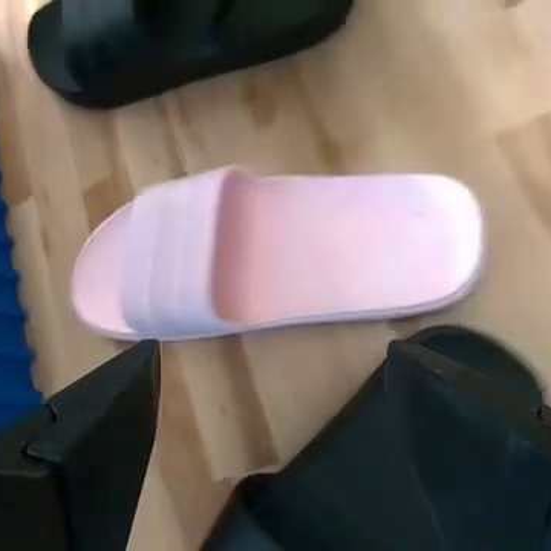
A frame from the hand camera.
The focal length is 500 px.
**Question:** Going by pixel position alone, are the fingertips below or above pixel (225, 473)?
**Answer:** above

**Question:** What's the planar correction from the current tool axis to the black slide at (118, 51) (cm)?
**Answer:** left 9.7cm; up 8.8cm

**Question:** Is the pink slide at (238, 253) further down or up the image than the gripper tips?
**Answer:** up

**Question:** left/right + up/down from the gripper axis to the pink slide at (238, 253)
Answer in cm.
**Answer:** left 1.2cm; down 2.7cm

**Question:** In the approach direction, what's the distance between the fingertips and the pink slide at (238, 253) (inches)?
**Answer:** around 6.9in

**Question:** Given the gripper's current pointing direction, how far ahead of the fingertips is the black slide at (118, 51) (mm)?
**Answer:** around 286mm

